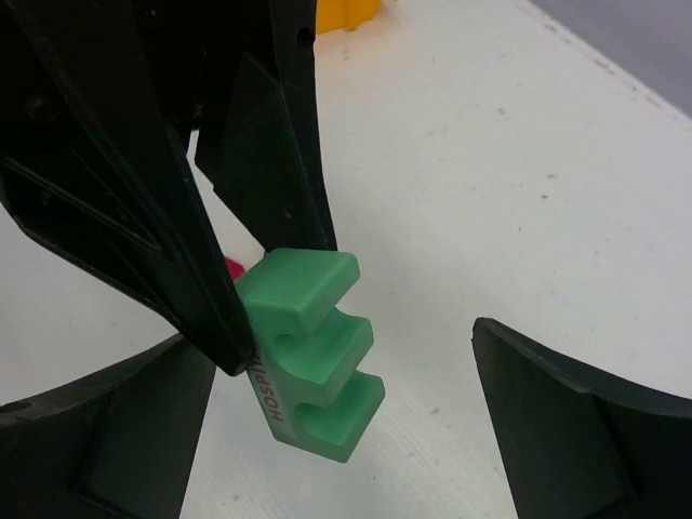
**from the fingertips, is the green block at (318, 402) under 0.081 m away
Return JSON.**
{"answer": true}

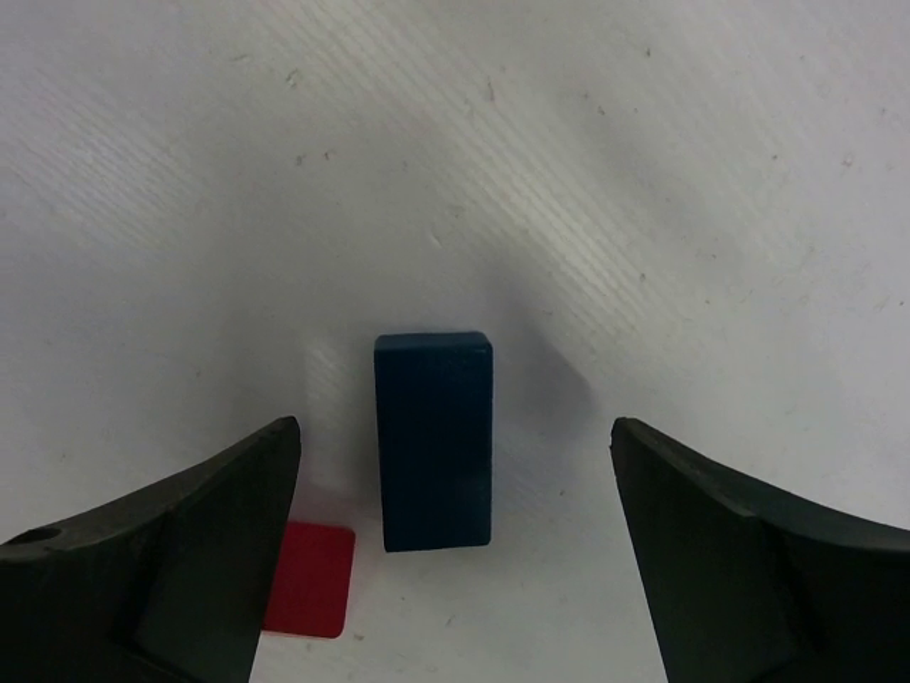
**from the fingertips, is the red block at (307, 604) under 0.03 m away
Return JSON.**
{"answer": false}

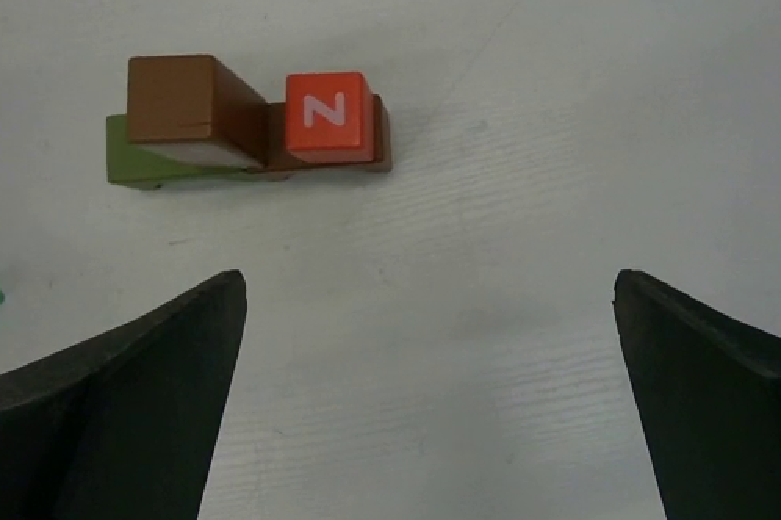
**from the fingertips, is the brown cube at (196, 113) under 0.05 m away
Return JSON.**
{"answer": false}

